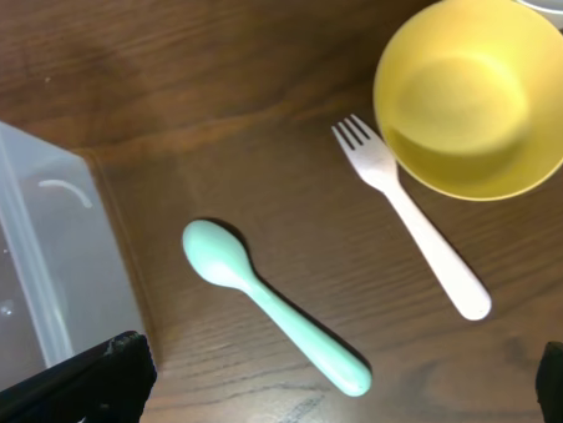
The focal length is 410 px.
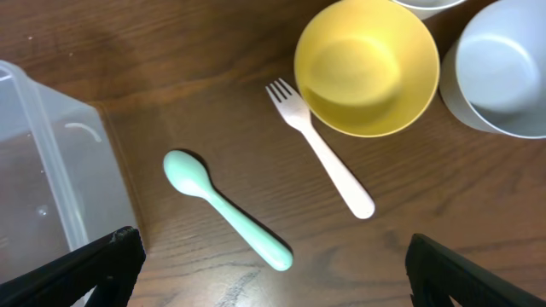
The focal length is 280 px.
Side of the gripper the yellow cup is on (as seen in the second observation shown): right
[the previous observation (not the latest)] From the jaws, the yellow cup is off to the right as seen in the photo.
